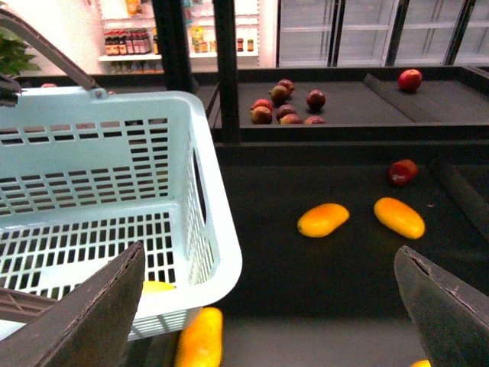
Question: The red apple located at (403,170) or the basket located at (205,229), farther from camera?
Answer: the red apple

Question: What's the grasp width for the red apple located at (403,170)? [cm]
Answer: 7.3 centimeters

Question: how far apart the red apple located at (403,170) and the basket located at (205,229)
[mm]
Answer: 661 millimeters

